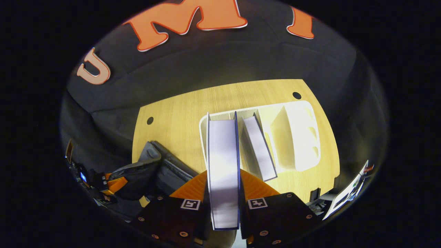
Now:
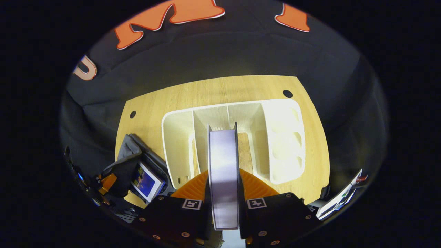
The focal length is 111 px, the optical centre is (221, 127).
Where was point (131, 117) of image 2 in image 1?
[148, 123]
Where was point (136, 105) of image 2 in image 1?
[153, 111]
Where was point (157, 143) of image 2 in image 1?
[180, 149]
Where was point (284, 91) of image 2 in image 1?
[294, 93]
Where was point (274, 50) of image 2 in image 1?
[283, 57]
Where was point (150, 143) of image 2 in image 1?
[172, 148]
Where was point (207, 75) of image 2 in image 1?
[224, 81]
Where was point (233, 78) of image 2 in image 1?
[248, 83]
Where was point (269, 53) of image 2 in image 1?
[279, 60]
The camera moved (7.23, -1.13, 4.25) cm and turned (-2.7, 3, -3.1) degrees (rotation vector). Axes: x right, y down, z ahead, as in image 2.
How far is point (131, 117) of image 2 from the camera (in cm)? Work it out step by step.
In image 1: (148, 123)
Lens distortion: too large to triangulate
Depth by eye ≈ 51.5 cm
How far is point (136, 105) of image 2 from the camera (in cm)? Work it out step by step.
In image 1: (153, 111)
Lens distortion: too large to triangulate
Depth by eye ≈ 53.8 cm
